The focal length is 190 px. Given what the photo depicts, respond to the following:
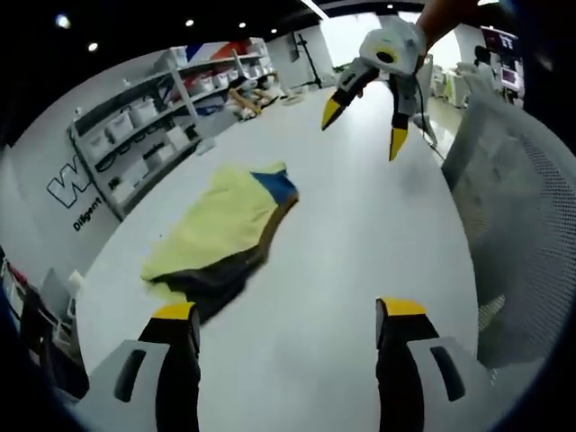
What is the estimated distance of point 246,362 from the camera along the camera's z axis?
14.6 centimetres

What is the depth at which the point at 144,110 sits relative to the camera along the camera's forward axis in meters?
1.43

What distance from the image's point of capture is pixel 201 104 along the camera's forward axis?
275.3cm

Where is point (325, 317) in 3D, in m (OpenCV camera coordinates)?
(0.032, 0.098, 0.164)

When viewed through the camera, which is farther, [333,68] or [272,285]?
[333,68]

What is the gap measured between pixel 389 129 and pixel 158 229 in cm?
67.6

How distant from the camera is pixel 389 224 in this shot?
0.717 ft

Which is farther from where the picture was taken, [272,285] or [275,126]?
[275,126]

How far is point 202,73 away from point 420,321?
4053 mm

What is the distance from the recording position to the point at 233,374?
13.6 centimetres

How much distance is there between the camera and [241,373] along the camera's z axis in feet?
0.45

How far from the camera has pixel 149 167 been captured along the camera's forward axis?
6.137ft

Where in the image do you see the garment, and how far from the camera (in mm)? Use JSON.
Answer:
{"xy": [220, 238], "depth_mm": 287}

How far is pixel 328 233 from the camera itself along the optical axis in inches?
9.57

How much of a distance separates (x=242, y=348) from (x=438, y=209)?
29.3cm

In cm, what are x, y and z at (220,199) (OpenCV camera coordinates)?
(-14.6, -3.2, 37.1)

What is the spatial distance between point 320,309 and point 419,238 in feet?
0.45

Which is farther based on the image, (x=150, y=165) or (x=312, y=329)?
(x=150, y=165)

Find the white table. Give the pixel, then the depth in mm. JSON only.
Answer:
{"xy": [360, 270], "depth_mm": 189}
